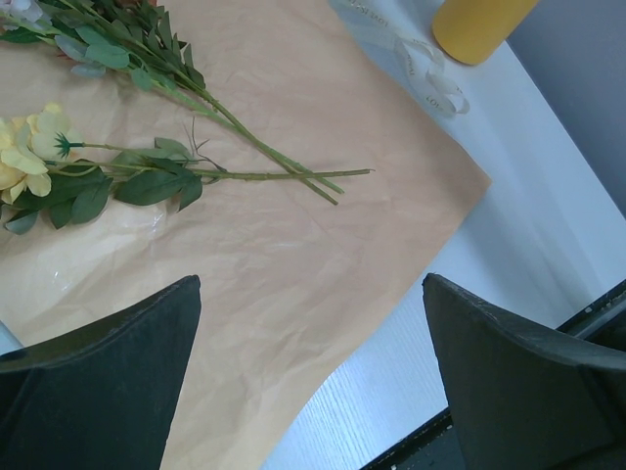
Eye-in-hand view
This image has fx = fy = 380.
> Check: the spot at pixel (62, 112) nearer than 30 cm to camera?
no
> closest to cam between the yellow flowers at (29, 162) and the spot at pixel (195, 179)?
the yellow flowers at (29, 162)
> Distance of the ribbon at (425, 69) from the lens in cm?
60.9 cm
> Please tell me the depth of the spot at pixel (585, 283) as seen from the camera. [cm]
56.3 cm
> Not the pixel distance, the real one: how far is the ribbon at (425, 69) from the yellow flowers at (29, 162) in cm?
55.2 cm
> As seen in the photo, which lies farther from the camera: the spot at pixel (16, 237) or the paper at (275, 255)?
the paper at (275, 255)
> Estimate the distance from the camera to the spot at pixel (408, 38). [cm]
62.4 cm
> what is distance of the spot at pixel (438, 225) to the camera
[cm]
49.2 cm
